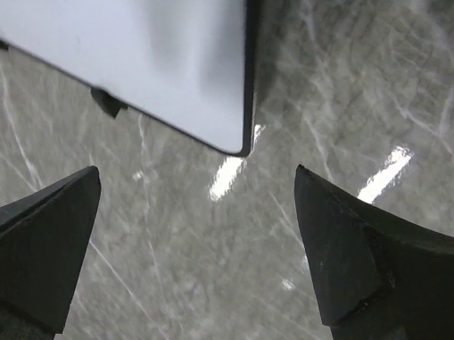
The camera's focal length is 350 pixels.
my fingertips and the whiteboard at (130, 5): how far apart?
approximately 3.2 in

